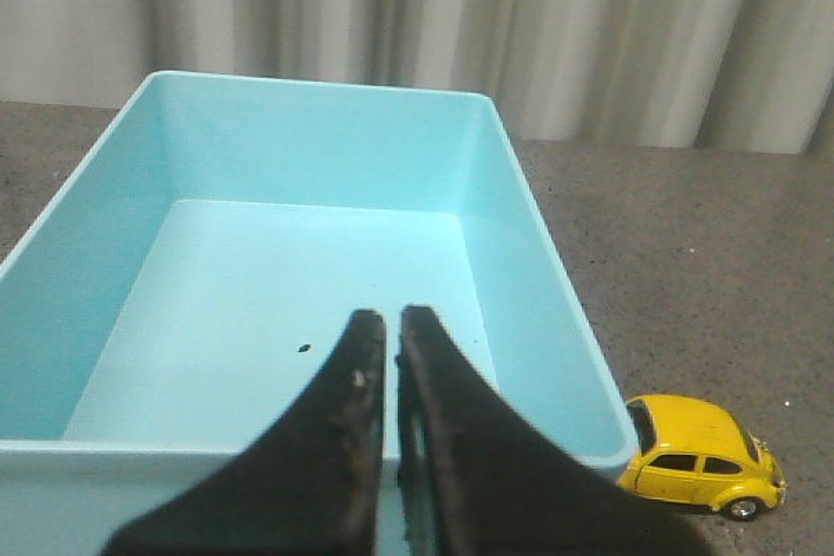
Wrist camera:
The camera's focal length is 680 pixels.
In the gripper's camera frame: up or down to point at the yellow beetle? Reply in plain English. Move down in the image.
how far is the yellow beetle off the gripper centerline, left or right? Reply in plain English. Close to 14.4 centimetres to the right.
